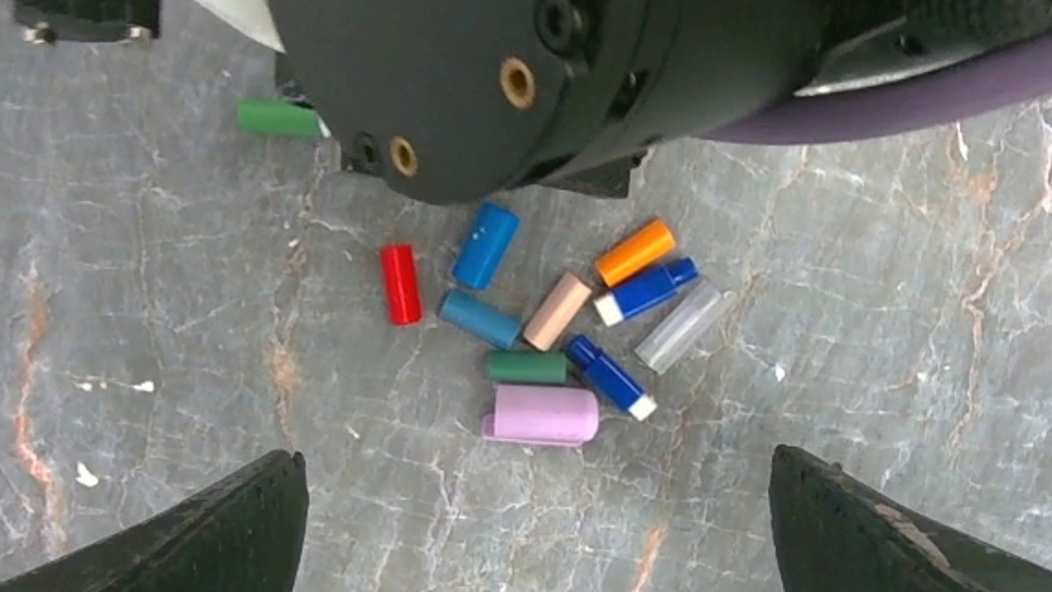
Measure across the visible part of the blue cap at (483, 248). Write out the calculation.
True size ≈ 3.2 cm
Edges: (466, 284), (504, 208)
Size in the image = √((504 - 466)² + (284 - 208)²) = 85 px
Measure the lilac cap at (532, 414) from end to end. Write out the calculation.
True size ≈ 4.0 cm
Edges: (495, 412), (598, 419)
Size in the image = √((598 - 495)² + (419 - 412)²) = 103 px
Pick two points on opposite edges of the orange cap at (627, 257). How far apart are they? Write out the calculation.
True size ≈ 3.1 cm
Edges: (602, 275), (669, 230)
Size in the image = √((669 - 602)² + (275 - 230)²) = 81 px
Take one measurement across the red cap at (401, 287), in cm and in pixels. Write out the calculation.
True size ≈ 3.0 cm
Edges: (395, 246), (408, 325)
Size in the image = √((408 - 395)² + (325 - 246)²) = 80 px
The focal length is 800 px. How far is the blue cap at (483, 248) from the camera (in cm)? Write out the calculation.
Depth = focal length × true size / size in the image = 800 × 3.2 / 85 = 30.1 cm
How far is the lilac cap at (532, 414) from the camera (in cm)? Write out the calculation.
Depth = focal length × true size / size in the image = 800 × 4.0 / 103 = 31.1 cm
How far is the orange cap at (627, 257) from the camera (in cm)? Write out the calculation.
Depth = focal length × true size / size in the image = 800 × 3.1 / 81 = 30.6 cm
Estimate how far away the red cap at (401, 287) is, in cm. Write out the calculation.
Depth = focal length × true size / size in the image = 800 × 3.0 / 80 = 30.0 cm
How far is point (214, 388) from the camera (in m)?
0.321
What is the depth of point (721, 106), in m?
0.095
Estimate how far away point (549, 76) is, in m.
0.073
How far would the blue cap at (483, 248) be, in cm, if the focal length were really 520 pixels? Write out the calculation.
Depth = focal length × true size / size in the image = 520 × 3.2 / 85 = 19.6 cm
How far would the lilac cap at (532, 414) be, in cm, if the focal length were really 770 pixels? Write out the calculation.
Depth = focal length × true size / size in the image = 770 × 4.0 / 103 = 29.9 cm
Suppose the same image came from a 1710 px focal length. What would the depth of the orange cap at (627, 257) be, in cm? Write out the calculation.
Depth = focal length × true size / size in the image = 1710 × 3.1 / 81 = 65.4 cm
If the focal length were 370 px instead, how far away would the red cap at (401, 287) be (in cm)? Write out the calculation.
Depth = focal length × true size / size in the image = 370 × 3.0 / 80 = 13.9 cm
